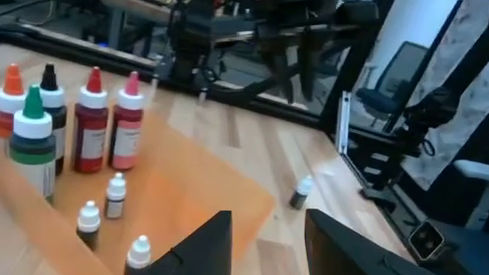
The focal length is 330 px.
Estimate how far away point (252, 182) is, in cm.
36.2
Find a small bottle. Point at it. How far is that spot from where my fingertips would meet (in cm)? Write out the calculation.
Where the fingertips would meet: at (271, 226), depth ≈ 11.0 cm
Small bottle: at (115, 199), depth ≈ 32.7 cm
Forward = object depth − fingertip depth = 32.7 − 11.0 = 21.7 cm
Right of the fingertips ≈ -13.7 cm
Down from the fingertips ≈ 1.1 cm
Straight-line distance = √(forward² + right² + down²) = √(21.7² + (-13.7)² + 1.1²) = 25.7 cm
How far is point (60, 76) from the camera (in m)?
0.62
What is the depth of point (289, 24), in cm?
35.6
